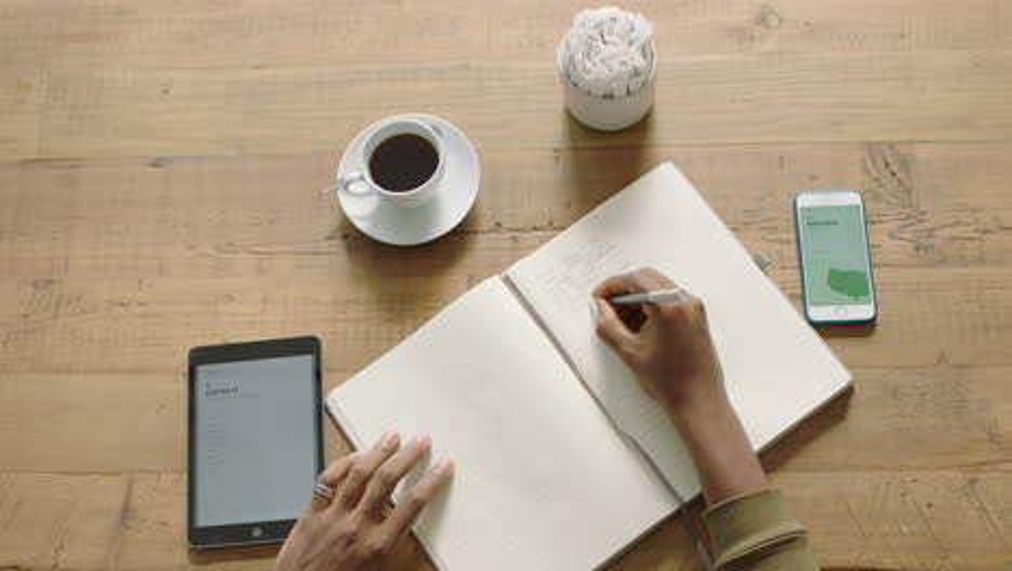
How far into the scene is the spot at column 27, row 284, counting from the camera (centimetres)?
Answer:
It's about 128 centimetres away.
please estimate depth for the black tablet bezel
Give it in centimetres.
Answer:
Maybe 121 centimetres.
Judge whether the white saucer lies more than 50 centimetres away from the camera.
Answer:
yep
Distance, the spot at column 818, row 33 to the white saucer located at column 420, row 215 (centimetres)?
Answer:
Looks like 44 centimetres.
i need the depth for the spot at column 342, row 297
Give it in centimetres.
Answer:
Close to 125 centimetres.
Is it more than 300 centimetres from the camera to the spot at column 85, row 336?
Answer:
nope
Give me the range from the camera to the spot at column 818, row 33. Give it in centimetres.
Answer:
Estimated at 127 centimetres.
